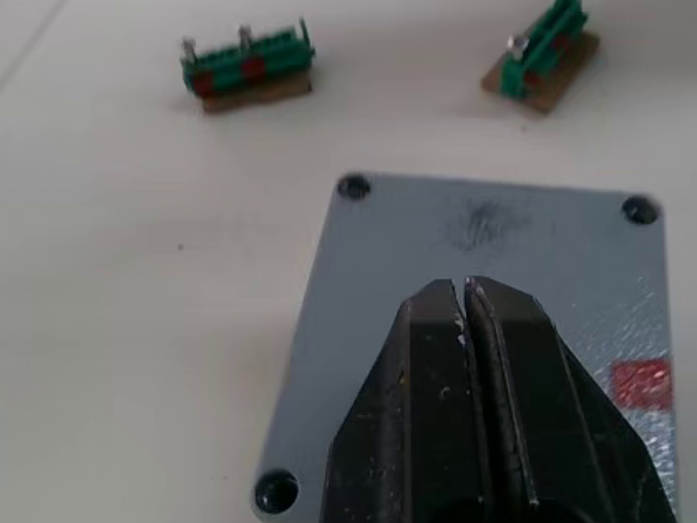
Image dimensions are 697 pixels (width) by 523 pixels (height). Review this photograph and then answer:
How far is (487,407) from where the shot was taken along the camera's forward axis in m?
0.07

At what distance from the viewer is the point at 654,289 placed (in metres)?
0.12

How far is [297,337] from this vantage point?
0.13 meters

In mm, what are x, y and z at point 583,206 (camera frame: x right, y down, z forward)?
(50, -12, 134)

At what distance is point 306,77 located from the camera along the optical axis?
0.25m

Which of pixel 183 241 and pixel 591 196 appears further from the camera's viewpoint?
pixel 183 241

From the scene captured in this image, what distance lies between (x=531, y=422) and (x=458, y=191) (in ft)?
0.28

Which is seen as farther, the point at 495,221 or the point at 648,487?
the point at 495,221

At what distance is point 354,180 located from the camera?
14.6cm

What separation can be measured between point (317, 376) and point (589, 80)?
0.544 ft

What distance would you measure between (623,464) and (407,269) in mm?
74

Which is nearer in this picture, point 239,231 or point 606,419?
point 606,419

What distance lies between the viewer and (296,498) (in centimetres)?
11.5

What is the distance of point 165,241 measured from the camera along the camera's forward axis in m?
0.22

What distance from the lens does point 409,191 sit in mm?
142

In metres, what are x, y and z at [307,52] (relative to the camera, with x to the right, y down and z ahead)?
(-0.015, -0.078, 0.244)

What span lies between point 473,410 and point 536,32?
0.19 meters

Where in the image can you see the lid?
[488, 274]
